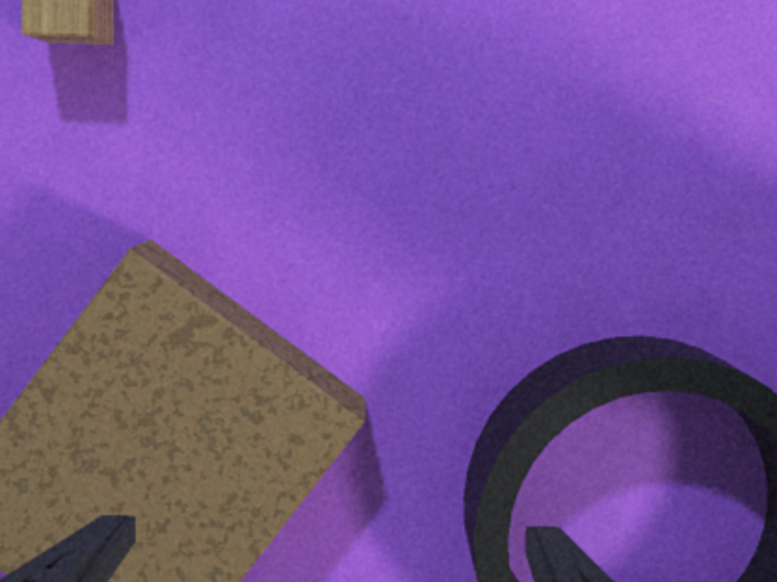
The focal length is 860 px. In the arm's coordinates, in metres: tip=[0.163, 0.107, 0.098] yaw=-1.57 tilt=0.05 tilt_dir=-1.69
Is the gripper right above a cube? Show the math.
Cube: pixel (67, 2)
Going straight down, the gripper lands at: (346, 365)
Gap right in the picture: about -0.067 m
Gap up in the picture: about 0.090 m
Picture right, in the arm's axes = (cos(yaw), sin(yaw)) = (cos(-1.57), sin(-1.57)) = (0.001, -1.000)
Picture up, in the arm's axes = (-sin(yaw), cos(yaw)) = (1.000, 0.001)
Move = gap right * picture right + gap up * picture up = -0.067 * (0.001, -1.000) + 0.090 * (1.000, 0.001) = (0.090, 0.067) m
Target = tip + move = (0.163, 0.107) + (0.090, 0.067) = (0.253, 0.174) m
Length of the move = sqrt(0.090^2 + 0.067^2) = 0.112 m
Lined up (within 0.02 m)? 0.112 >= 0.02, so no
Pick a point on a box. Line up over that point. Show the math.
Box: pixel (157, 449)
Going straight down, the gripper lands at: (346, 365)
Gap right in the picture: about -0.045 m
Gap up in the picture: about -0.016 m
Picture right, in the arm's axes = (cos(yaw), sin(yaw)) = (cos(-1.57), sin(-1.57)) = (0.001, -1.000)
Picture up, in the arm's axes = (-sin(yaw), cos(yaw)) = (1.000, 0.001)
Move = gap right * picture right + gap up * picture up = -0.045 * (0.001, -1.000) + (-0.016) * (1.000, 0.001) = (-0.016, 0.045) m
Target = tip + move = (0.163, 0.107) + (-0.016, 0.045) = (0.147, 0.152) m
Length of the move = sqrt((-0.016)^2 + 0.045^2) = 0.048 m
Already lined up (within 0.02 m)? 0.048 >= 0.02, so no
